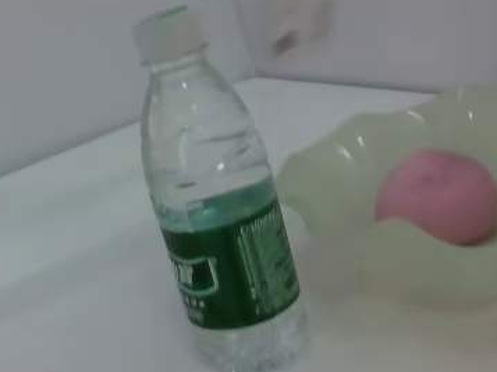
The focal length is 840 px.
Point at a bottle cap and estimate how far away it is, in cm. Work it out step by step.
Position in the image: (169, 35)
Opposite edges: (138, 46), (200, 25)
Size in the image = sqrt((200 - 138)^2 + (46 - 25)^2) = 65 px
Real size: about 2.9 cm
Depth = focal length * real size / size in the image = 840 * 2.9 / 65 = 37.5 cm
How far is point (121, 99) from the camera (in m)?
0.991
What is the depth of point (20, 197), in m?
0.845
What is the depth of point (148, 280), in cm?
56.6
